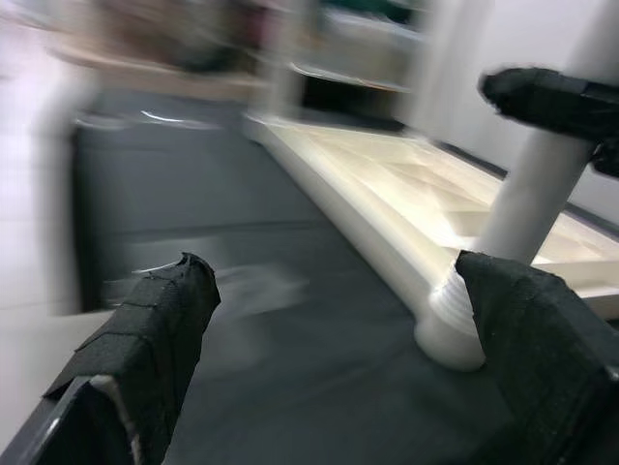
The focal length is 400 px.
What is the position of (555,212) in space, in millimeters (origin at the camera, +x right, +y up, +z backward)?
(135, 11, -220)

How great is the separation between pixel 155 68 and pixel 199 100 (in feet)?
0.474

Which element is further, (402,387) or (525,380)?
(402,387)

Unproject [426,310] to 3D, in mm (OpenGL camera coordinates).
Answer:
(74, -52, -260)

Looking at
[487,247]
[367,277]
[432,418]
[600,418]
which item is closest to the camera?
[600,418]

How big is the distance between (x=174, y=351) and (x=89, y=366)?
1.9 centimetres

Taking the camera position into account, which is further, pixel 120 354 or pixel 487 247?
pixel 487 247

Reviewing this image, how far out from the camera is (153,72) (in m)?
0.842

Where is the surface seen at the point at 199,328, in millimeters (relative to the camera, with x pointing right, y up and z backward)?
(-27, -23, -94)

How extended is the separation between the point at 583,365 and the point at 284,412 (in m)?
0.154

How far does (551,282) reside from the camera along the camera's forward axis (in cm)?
7.9

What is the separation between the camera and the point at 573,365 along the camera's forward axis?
63 millimetres

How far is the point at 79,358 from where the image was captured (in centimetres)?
6.2

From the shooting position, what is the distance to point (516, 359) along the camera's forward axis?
78mm

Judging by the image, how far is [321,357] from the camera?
226 mm

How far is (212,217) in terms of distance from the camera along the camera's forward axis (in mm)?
368

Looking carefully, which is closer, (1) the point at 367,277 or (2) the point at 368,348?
(2) the point at 368,348

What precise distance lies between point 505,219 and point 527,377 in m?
0.176

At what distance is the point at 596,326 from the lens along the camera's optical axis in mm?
66

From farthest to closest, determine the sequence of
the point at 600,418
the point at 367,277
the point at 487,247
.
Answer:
the point at 367,277 → the point at 487,247 → the point at 600,418

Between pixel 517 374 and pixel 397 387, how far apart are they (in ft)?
0.498

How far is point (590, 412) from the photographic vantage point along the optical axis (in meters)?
0.061
